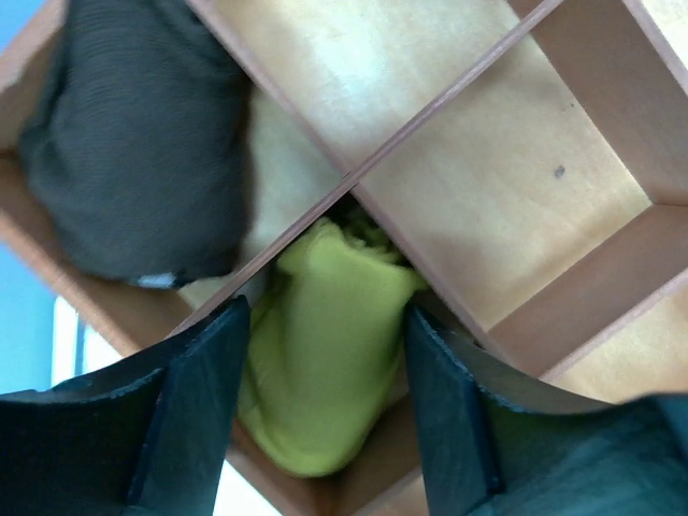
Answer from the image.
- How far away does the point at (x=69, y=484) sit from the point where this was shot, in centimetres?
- 5.9 cm
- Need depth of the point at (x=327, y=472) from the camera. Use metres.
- 0.147 m
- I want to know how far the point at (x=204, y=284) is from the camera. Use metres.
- 0.170 m
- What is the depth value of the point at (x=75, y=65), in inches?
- 4.5 in
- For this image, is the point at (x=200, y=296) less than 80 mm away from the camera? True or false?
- false
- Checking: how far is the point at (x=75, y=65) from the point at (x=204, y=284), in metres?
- 0.086 m
